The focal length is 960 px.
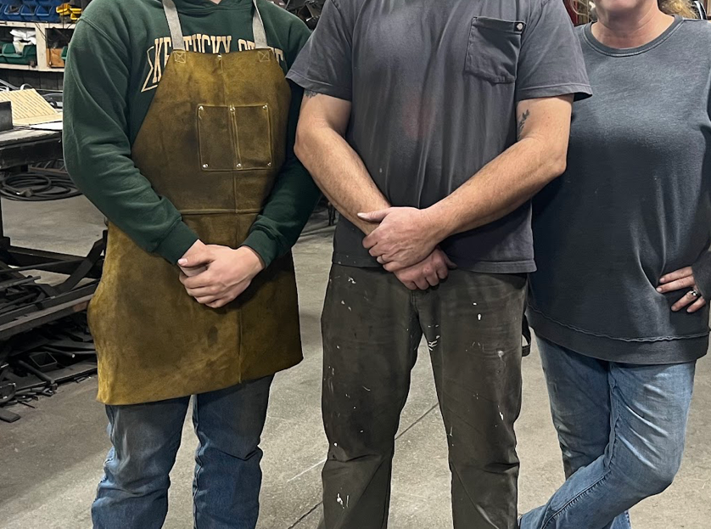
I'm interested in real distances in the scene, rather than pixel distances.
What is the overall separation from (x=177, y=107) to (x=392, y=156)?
41 centimetres

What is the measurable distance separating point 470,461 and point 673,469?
36 cm

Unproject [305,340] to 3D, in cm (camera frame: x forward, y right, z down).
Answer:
(391, -19, 30)

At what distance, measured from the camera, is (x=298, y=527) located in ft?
8.02

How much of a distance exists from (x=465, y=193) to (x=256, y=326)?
0.53m

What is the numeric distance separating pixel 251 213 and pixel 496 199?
498 mm

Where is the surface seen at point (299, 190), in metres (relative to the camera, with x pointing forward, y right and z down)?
(1.83, -0.11, -0.14)

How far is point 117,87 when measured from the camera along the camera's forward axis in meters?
1.69

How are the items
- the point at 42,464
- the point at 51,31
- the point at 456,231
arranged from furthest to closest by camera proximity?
the point at 51,31 → the point at 42,464 → the point at 456,231

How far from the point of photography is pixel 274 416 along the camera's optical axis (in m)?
3.16

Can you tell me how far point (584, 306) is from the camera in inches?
66.2

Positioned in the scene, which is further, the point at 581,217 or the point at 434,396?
the point at 434,396

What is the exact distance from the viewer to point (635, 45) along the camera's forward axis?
1.66m

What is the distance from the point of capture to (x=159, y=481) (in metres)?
1.84

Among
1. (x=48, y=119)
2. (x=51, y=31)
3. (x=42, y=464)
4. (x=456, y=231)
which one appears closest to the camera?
(x=456, y=231)

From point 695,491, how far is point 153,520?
4.88ft

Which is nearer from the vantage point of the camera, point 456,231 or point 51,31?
point 456,231

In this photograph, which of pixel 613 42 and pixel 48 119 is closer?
pixel 613 42

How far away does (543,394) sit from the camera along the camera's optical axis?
3.34m

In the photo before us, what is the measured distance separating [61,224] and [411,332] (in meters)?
4.71

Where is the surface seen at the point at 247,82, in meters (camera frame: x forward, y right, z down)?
(1.76, -0.20, -0.33)

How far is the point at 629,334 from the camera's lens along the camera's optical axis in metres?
1.65

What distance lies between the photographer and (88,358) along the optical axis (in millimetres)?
3619
